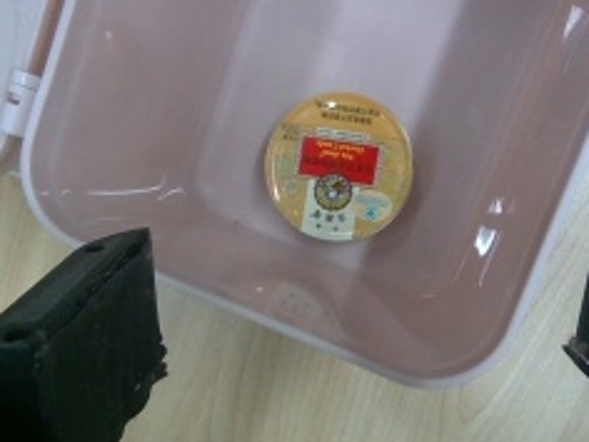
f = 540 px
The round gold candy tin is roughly 69 millimeters across.
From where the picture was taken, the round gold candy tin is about 258 millimeters away.
